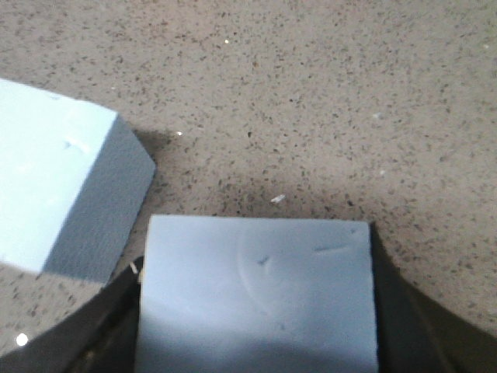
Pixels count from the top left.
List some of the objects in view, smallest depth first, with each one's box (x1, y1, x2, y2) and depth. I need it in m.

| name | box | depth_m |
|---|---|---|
| light blue block | [136, 215, 378, 373] | 0.092 |
| light blue block | [0, 79, 155, 282] | 0.123 |

